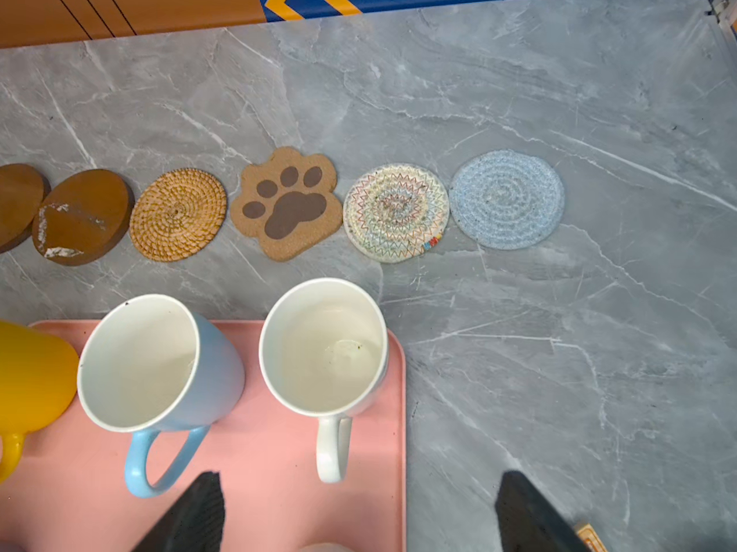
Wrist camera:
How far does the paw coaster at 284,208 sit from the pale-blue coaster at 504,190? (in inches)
The distance is about 8.7 inches.
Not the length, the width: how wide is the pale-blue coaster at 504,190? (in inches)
The pale-blue coaster at 504,190: about 4.2 inches.
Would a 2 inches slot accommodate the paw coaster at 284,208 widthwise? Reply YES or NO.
NO
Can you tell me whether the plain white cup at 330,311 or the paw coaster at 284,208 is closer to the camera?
The plain white cup is the nearer one.
